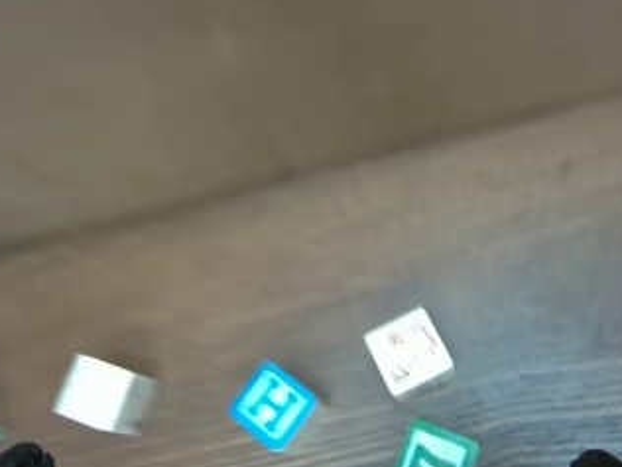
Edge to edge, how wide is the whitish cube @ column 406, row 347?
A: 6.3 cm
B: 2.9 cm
B
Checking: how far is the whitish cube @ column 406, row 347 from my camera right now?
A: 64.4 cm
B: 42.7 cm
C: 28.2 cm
C
